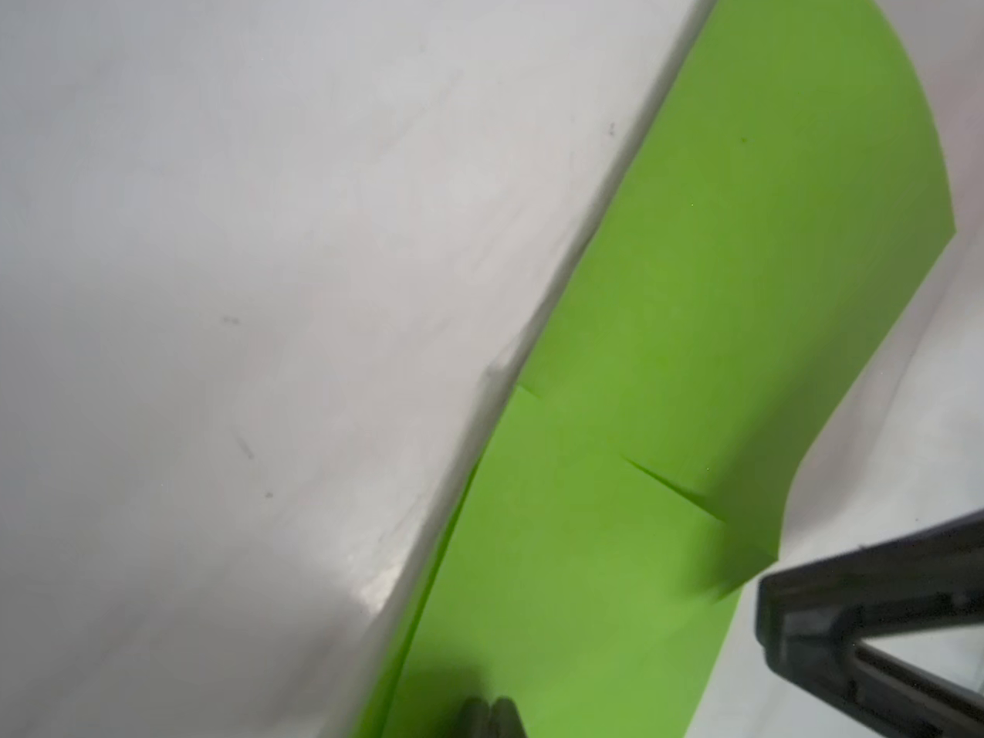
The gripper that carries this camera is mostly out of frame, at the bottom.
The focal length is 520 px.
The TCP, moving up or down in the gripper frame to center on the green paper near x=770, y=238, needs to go 7.2 cm up.
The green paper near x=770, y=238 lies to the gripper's right.
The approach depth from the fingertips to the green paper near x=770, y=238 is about 6.5 cm.
